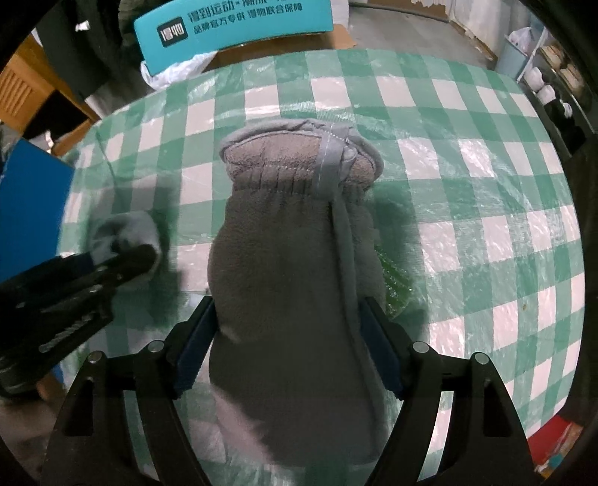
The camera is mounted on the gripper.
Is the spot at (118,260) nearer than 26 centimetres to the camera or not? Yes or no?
Yes.

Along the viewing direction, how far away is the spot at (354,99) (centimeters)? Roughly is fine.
16 centimetres.

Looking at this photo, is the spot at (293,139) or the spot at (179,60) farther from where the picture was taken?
The spot at (179,60).

